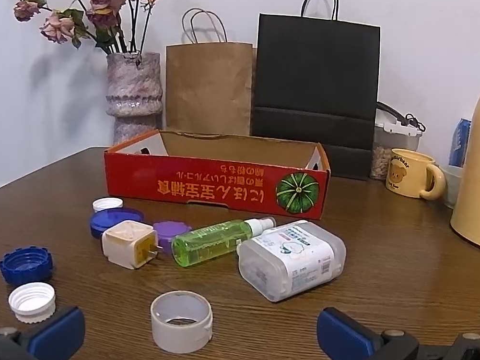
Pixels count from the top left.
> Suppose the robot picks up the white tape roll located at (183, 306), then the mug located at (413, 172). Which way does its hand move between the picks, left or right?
right
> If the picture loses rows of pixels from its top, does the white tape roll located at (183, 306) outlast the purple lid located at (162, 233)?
yes
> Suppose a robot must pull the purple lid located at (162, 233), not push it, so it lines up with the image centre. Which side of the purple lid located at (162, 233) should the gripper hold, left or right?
right
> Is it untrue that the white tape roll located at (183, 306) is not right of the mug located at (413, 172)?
no
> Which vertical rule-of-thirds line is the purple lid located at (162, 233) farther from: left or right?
right
